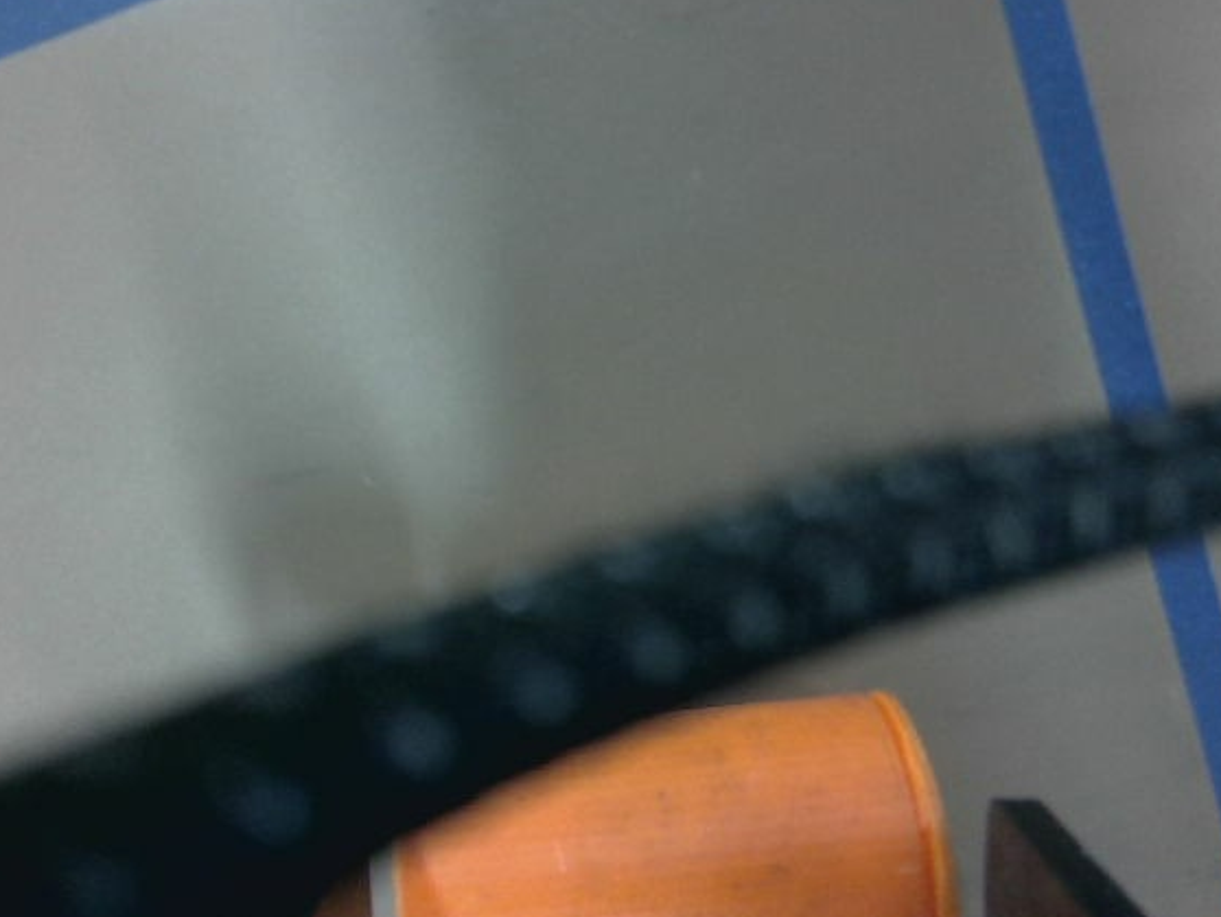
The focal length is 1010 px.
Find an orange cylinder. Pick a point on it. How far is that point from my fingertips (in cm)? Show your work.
Where the fingertips would meet: pixel (668, 827), depth ≈ 16.0 cm
Orange cylinder: pixel (747, 843), depth ≈ 14.6 cm
Forward = object depth − fingertip depth = 14.6 − 16.0 = -1.4 cm
Right of the fingertips ≈ 1.0 cm
Down from the fingertips ≈ -0.3 cm
Total distance = √(forward² + right² + down²) = √((-1.4)² + 1.0² + (-0.3)²) = 1.7 cm
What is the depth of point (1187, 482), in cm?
18.0
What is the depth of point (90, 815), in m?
0.169
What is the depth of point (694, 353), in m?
0.177
